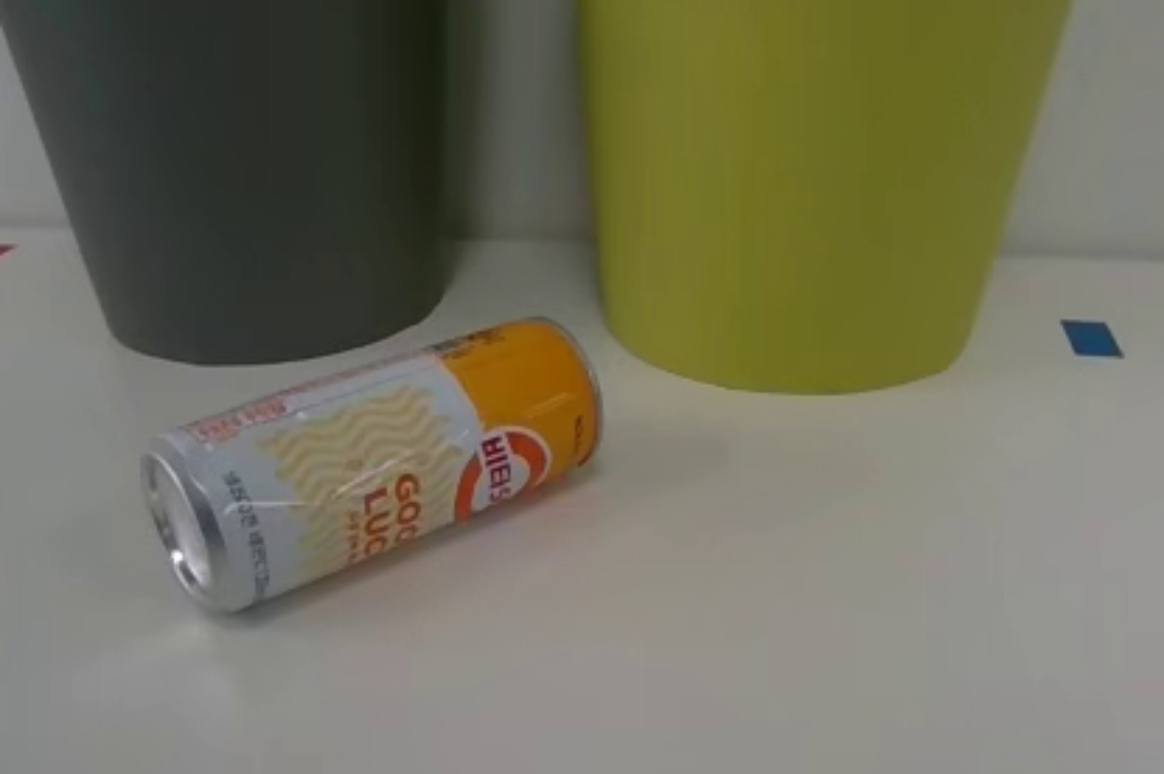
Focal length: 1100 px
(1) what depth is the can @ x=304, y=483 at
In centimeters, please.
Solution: 29.6 cm
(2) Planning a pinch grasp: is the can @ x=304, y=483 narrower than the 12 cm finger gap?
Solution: yes
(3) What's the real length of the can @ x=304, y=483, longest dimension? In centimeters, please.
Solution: 13.8 cm
